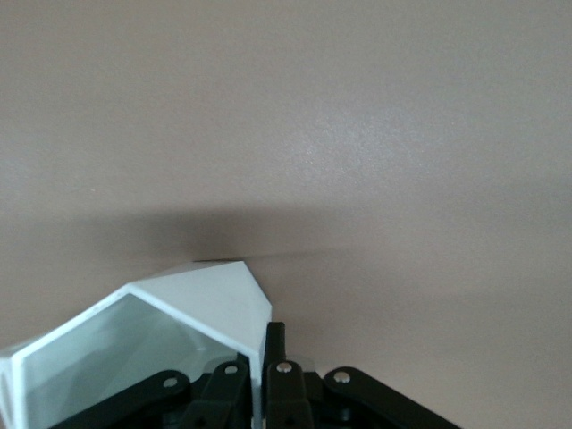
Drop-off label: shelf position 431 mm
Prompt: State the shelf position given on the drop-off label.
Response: The shelf position is 431 mm.

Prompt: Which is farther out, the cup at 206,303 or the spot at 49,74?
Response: From the camera's viewpoint, the farther of the cup at 206,303 and the spot at 49,74 is the spot at 49,74.

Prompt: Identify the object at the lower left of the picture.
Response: It is a white, angular, hollow container that looks like a faceted cup or pot.

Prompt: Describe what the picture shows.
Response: A white faceted container sits at the lower left beside black gripper fingers with visible screws, against a plain beige surface.

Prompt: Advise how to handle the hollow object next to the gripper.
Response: Grip it gently by its wall and keep it steady so it doesn't slip or get knocked against the surface.

